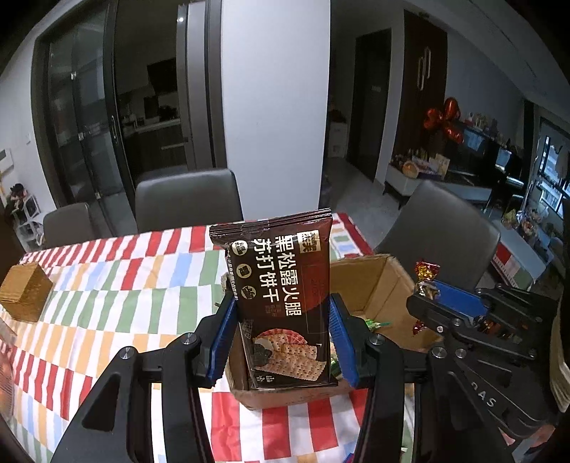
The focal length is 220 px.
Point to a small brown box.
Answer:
(23, 295)

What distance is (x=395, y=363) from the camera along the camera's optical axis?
63mm

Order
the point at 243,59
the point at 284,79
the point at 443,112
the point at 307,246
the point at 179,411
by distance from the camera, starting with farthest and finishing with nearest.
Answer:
the point at 443,112 > the point at 284,79 > the point at 243,59 > the point at 307,246 > the point at 179,411

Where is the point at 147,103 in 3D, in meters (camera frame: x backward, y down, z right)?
(-2.456, -2.204, -2.140)

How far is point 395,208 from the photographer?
213.2 centimetres

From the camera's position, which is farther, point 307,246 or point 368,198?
point 368,198

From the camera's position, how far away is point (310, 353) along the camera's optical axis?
115mm

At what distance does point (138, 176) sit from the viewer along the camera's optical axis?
2730mm

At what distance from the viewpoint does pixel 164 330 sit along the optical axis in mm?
339

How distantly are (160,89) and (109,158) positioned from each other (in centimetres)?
225.3

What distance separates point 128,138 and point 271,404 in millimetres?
3578

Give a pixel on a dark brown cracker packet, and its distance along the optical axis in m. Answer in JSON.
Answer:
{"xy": [283, 285], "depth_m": 0.108}

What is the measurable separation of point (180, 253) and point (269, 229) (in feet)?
1.521

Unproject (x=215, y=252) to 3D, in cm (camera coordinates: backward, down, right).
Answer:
(-50.8, 2.4, -16.0)

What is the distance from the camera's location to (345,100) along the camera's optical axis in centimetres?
283.5

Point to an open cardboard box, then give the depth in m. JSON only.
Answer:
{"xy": [374, 285], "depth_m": 0.323}

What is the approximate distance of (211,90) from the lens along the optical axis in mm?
923

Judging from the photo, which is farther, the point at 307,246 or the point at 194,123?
the point at 194,123

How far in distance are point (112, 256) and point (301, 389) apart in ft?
1.971

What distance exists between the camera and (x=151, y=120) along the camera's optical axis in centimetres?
263.2
